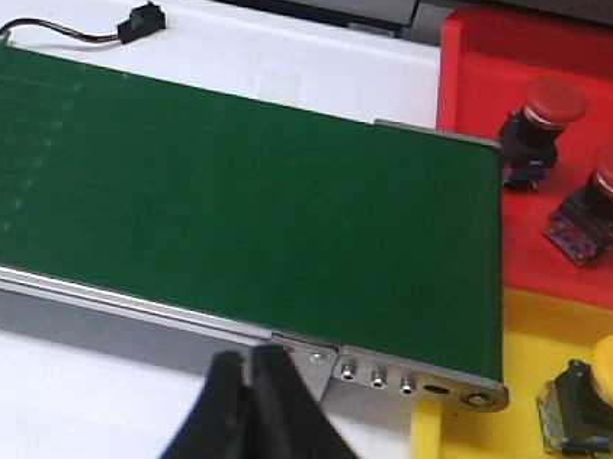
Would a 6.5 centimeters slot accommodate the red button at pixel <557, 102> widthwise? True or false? true
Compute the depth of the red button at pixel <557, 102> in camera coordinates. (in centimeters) 43.8 centimeters
